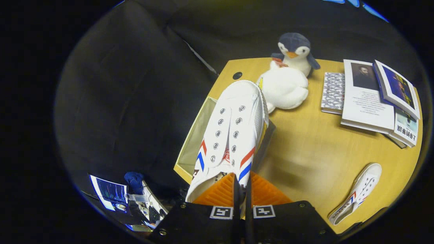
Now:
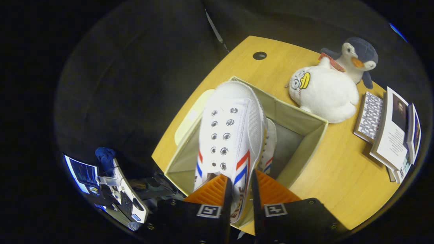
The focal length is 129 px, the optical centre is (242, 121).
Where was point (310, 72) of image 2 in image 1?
[263, 77]
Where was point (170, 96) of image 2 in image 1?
[183, 123]
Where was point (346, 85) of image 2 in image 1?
[291, 75]
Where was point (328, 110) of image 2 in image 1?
[281, 99]
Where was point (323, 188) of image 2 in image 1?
[308, 166]
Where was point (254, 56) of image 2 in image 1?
[234, 76]
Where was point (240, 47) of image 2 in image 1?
[224, 72]
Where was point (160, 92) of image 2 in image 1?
[174, 121]
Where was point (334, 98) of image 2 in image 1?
[281, 89]
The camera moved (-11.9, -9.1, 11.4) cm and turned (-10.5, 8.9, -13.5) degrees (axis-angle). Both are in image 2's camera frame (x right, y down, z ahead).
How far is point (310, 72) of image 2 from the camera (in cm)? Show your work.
Same point in image 1: (263, 77)
Lens distortion: too large to triangulate
Depth by eye ≈ 27.5 cm
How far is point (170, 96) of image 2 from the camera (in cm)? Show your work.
Same point in image 1: (183, 123)
Lens distortion: too large to triangulate
Depth by eye ≈ 79.3 cm
